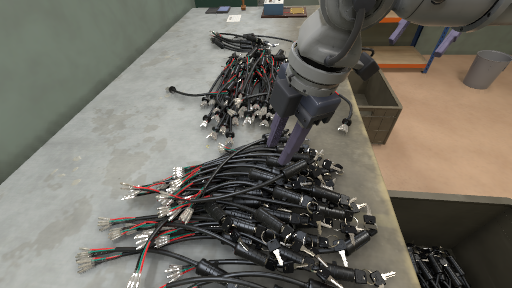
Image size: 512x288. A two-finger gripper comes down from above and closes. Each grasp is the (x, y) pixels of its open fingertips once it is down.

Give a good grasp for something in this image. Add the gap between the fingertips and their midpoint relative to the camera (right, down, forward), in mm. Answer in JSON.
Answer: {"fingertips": [[225, 150], [236, 132]], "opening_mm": 72, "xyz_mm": [-63, -8, 589]}

